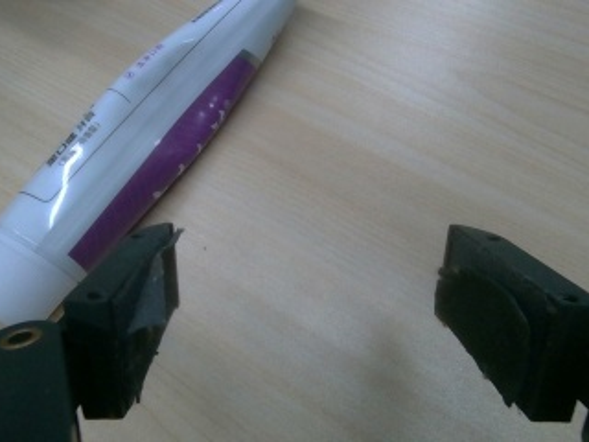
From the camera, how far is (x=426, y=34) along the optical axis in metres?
0.201

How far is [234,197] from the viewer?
15.1 centimetres

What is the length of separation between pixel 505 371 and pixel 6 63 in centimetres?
22.6

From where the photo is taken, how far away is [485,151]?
16.8 centimetres

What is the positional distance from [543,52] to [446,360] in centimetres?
16.2

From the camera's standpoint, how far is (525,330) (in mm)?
69

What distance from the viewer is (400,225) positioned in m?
0.149

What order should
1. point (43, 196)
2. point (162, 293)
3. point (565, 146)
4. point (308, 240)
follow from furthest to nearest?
point (565, 146) > point (308, 240) > point (43, 196) > point (162, 293)

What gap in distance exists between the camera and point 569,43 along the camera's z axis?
7.99 inches

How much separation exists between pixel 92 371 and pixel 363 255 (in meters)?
0.099

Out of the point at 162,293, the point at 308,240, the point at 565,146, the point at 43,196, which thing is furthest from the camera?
the point at 565,146

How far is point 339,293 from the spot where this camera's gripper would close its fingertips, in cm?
3.1

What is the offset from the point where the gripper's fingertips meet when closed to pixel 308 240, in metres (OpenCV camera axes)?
(0.002, 0.000, 0.031)

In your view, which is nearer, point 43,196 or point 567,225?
point 43,196

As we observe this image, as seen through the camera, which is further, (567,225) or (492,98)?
(492,98)

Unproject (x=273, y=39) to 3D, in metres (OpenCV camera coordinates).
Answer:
(-0.009, -0.077, 0.170)

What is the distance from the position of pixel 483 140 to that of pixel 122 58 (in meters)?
0.166

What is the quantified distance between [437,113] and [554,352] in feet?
0.429

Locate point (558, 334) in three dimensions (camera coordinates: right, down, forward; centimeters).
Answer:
(4.1, 1.8, 6.5)

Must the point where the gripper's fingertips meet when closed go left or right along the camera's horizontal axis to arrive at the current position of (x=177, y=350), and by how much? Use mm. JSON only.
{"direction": "left", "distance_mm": 39}

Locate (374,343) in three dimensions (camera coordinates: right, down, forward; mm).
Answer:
(25, 39, 128)

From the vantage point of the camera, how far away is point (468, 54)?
0.196 metres

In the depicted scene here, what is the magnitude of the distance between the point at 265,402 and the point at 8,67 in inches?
7.35

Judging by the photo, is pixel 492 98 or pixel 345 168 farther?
pixel 492 98

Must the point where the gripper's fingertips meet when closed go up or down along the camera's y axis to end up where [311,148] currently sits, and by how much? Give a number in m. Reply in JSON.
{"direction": "up", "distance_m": 0.036}

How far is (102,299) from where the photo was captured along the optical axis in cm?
6.1

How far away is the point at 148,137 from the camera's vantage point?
13.3cm
